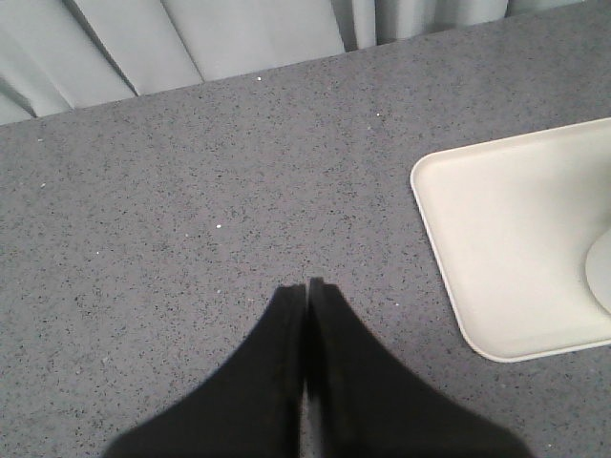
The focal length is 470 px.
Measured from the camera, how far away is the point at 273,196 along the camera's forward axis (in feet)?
1.686

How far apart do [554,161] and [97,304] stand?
486 mm

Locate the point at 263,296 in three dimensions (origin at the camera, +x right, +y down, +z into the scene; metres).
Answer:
(-0.042, 0.086, 0.453)

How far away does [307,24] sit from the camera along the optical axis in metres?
0.580

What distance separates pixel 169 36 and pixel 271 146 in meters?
0.177

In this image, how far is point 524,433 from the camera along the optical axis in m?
0.363

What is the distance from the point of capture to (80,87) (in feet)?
1.959

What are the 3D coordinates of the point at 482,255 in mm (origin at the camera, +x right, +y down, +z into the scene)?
(166, 45, 443)

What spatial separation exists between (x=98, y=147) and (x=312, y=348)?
56.0 cm

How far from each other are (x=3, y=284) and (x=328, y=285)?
506 millimetres

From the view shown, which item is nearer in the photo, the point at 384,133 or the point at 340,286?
the point at 340,286

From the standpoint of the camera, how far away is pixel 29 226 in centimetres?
53.5

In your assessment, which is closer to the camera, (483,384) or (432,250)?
(483,384)

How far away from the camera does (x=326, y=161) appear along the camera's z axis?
1.737ft

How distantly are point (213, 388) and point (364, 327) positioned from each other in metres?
0.034

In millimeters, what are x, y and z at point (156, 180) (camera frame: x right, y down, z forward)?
(-175, -32, 547)

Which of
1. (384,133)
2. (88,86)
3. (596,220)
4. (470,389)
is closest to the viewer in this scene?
(470,389)

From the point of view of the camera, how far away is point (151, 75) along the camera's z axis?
0.600 meters

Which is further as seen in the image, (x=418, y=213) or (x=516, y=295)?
(x=418, y=213)

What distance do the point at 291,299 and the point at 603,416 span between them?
0.371 m

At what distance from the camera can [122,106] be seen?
2.038 ft

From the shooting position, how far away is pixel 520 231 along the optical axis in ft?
1.477

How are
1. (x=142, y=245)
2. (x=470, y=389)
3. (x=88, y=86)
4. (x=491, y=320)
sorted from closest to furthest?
(x=470, y=389), (x=491, y=320), (x=142, y=245), (x=88, y=86)
